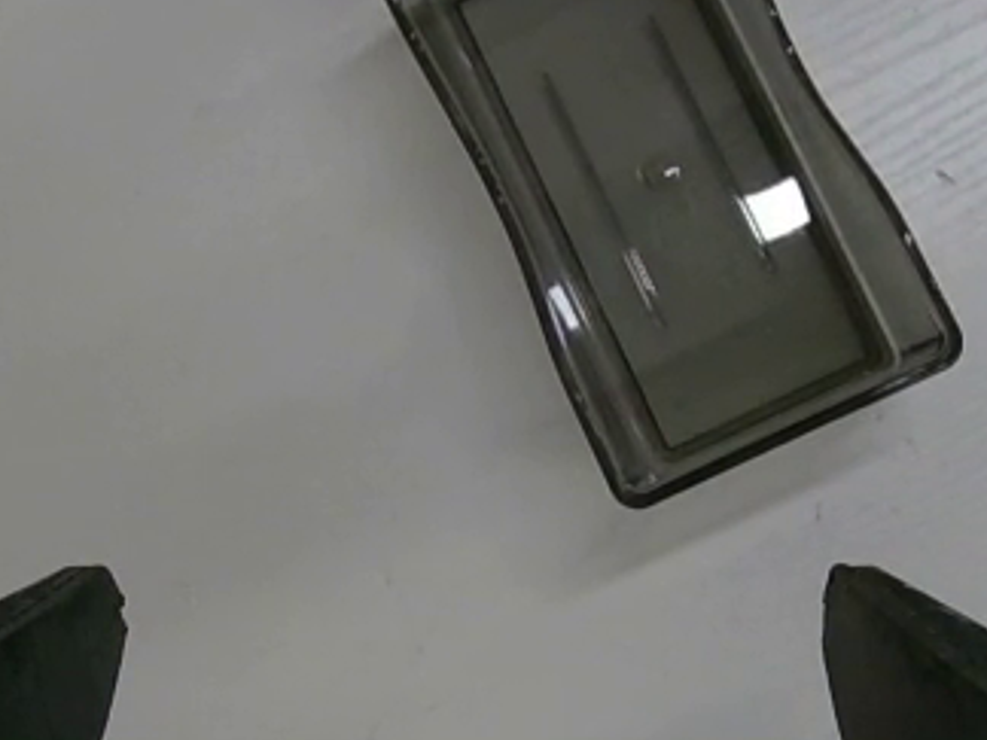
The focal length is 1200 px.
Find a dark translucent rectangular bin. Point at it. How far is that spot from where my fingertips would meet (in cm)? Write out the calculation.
Where the fingertips would meet: at (461, 591), depth ≈ 14.9 cm
Dark translucent rectangular bin: at (732, 290), depth ≈ 31.7 cm
Ahead = object depth - fingertip depth = 31.7 - 14.9 = 16.8 cm
Right of the fingertips ≈ 6.5 cm
Down from the fingertips ≈ -6.2 cm
Total distance = sqrt(ahead^2 + right^2 + down^2) = sqrt(16.8^2 + 6.5^2 + (-6.2)^2) = 19.1 cm
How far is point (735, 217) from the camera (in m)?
0.32
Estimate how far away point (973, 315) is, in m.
0.30
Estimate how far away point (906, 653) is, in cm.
12.0
